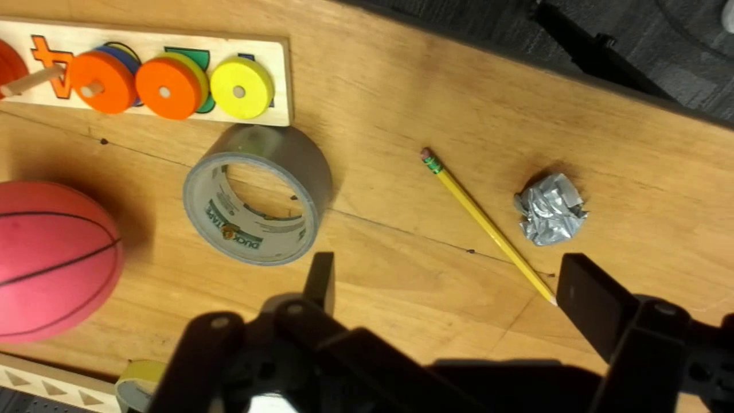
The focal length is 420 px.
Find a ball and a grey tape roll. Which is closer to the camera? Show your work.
Ball: at (54, 261), depth ≈ 27.0 cm
Grey tape roll: at (258, 195), depth ≈ 32.5 cm
Comparison: 27.0 < 32.5
Closer to the camera: ball
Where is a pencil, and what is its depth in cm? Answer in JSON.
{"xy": [487, 223], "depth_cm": 30.6}
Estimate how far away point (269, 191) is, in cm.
32.2
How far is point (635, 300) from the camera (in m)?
0.13
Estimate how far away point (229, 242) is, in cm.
29.9
